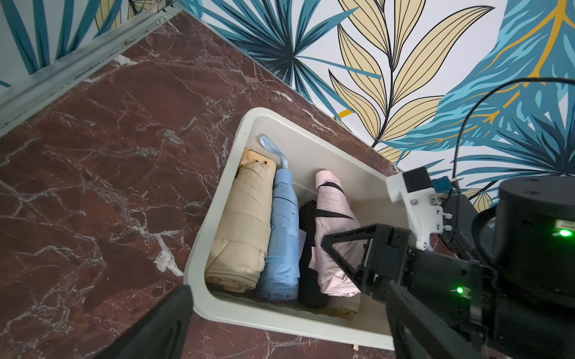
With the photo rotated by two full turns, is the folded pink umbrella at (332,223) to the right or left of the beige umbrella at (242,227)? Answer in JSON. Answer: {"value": "right"}
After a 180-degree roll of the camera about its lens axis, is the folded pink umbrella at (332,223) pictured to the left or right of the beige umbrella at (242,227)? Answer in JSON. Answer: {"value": "left"}
